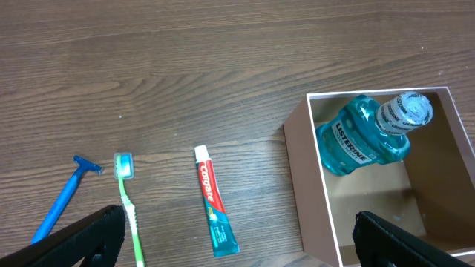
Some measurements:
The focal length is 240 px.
After turning the image 90 degrees counterclockwise, is the toothpaste tube seen at (225, 245) above or below the blue razor seen at (86, 165)?
Answer: Above
Relative to the gripper, which way, left or right in the camera view, is the blue razor seen at (86, 165)'s sideways misalignment?
Answer: Left
If you numbered the bottle seen at (361, 139) and the toothpaste tube seen at (225, 245) from right to left, which would get number 1: the bottle seen at (361, 139) or the toothpaste tube seen at (225, 245)?
Answer: The bottle
If the green toothbrush seen at (122, 158) and the bottle seen at (361, 139) were swept leftward together in the camera's view, which of the bottle seen at (361, 139) or the green toothbrush seen at (122, 158) would be at the back, liable to be bumped from behind?
Answer: The bottle
